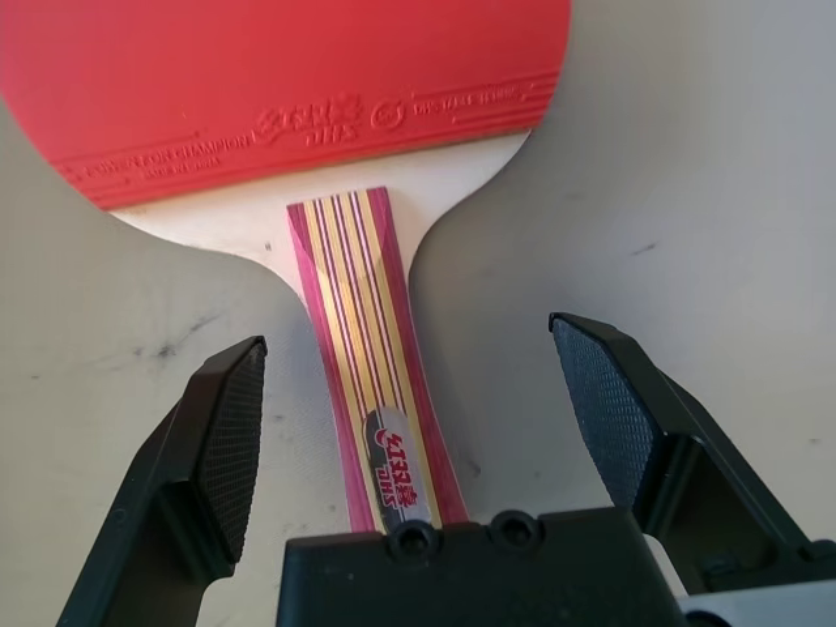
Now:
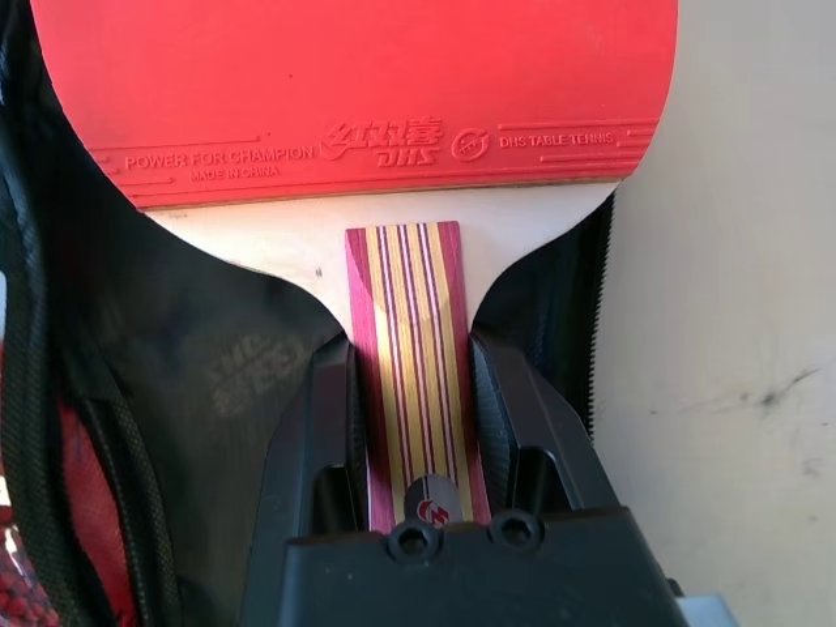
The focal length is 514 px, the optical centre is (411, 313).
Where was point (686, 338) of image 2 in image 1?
[79, 263]
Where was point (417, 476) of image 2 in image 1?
moved
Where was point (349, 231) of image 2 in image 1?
moved
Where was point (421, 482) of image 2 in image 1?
moved
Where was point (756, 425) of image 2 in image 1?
[170, 347]
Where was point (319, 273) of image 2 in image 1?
moved
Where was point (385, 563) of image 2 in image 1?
on the gripper
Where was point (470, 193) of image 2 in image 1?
moved
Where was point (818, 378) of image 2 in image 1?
[228, 293]
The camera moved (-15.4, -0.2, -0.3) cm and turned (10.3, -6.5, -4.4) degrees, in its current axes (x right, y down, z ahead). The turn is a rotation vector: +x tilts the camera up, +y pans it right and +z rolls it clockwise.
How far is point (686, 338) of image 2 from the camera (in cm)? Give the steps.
Match in image 1: (79, 263)
Lens distortion: small
Without the rotation = (79, 263) rotated by (-10.3, 6.5, 4.4) degrees = (159, 334)
Disparity in x = 159 - 686 = -527 px
Pixels from centre = 159 - 411 = -252 px
Depth = (focal length × move right - pixels from centre × move ahead) / disparity = (514 × (-15.4) - (-252) × (-0.3)) / (-527) = (-7915.6 - 75.6) / (-527) = -7991.2 / (-527) = 15.2 cm
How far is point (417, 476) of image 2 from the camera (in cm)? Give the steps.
Match in image 1: it moved, so can't triangulate
Depth ≈ 11.2 cm
